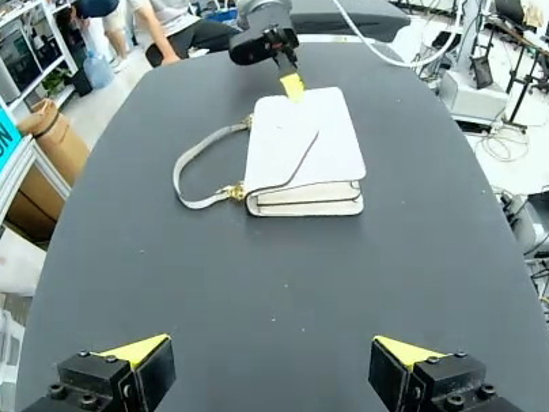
Query: Tell me the distance from the viewpoint to the spot at (84, 321).
Result: 27.6 cm.
Query: Find the distance between the spot at (491, 206) and the camera.
Result: 32.0 cm.
Query: What's nearer the camera in this picture, the spot at (496, 301) or the spot at (447, 84)?
Result: The spot at (496, 301).
